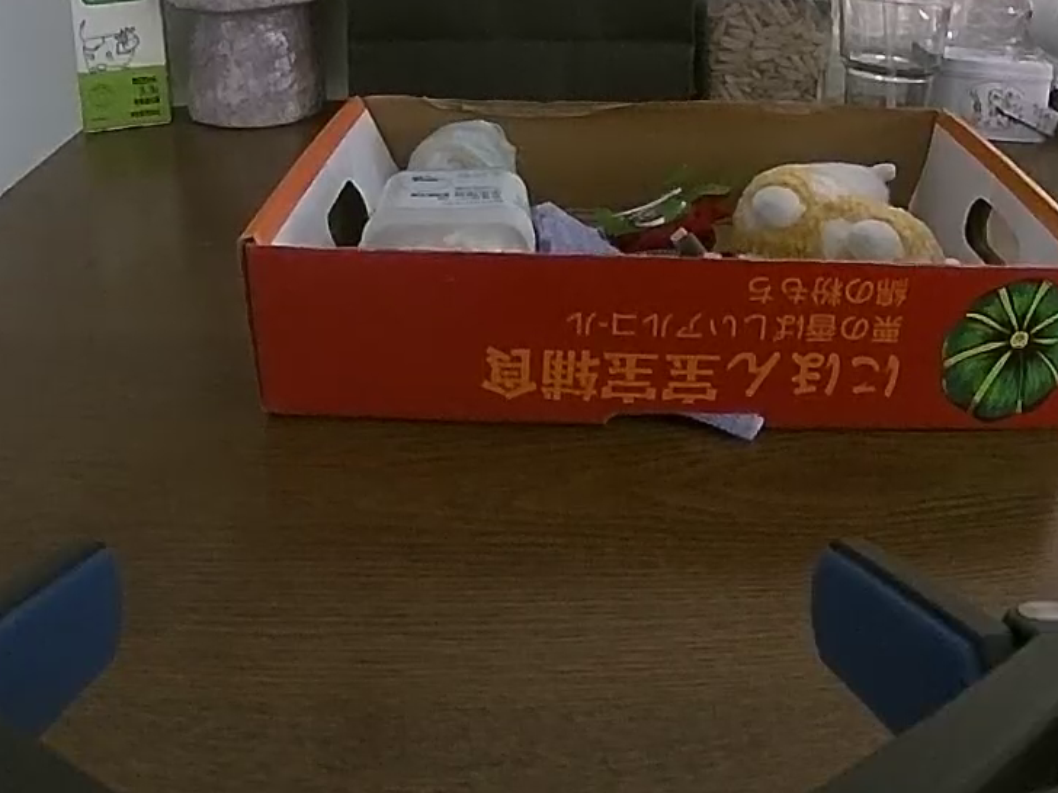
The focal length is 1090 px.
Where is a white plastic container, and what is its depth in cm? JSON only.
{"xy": [474, 209], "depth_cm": 42.1}
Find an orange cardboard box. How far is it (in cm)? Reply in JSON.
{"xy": [990, 340], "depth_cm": 37.6}
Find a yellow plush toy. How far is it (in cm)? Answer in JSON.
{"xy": [805, 209], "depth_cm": 48.0}
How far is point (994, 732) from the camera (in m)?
0.07
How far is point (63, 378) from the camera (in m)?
0.46
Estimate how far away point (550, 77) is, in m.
0.80
